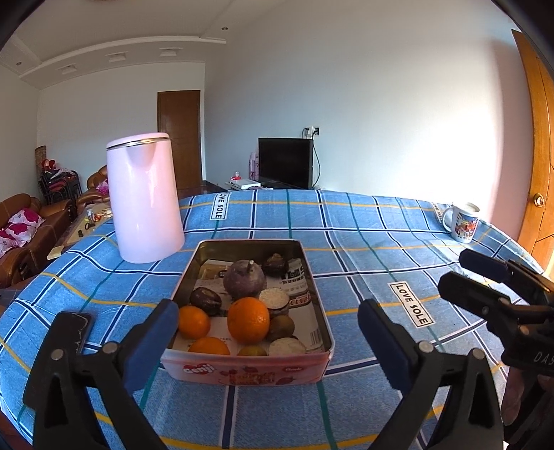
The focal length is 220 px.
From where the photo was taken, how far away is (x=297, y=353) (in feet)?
0.52

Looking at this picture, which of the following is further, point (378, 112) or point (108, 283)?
point (378, 112)

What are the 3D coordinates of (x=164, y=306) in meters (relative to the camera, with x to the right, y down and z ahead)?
(-0.054, 0.039, 0.089)

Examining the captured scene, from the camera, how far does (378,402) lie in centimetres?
12.8

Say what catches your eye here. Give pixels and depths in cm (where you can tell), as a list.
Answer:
- pink rectangular tin (250, 370): 14.1 cm
- printed mug (462, 223)
- tall pink kettle (142, 198): 30.0 cm
- dark phone (79, 328)
- large purple round fruit (244, 279): 24.2 cm

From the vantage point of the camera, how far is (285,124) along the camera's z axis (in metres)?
2.07

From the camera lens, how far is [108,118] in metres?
2.70

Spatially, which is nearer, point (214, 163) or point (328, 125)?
point (328, 125)

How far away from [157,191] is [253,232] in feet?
0.67

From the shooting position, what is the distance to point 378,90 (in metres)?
1.20

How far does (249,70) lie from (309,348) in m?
3.09

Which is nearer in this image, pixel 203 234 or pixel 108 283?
pixel 108 283

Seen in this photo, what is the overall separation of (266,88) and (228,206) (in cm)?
227.4

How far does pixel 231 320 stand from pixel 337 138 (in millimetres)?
1714

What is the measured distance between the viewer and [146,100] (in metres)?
3.07

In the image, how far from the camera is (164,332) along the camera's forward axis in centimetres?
8.1

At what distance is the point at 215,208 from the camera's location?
0.48m

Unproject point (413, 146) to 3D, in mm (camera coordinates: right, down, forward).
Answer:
(877, -511, 1134)
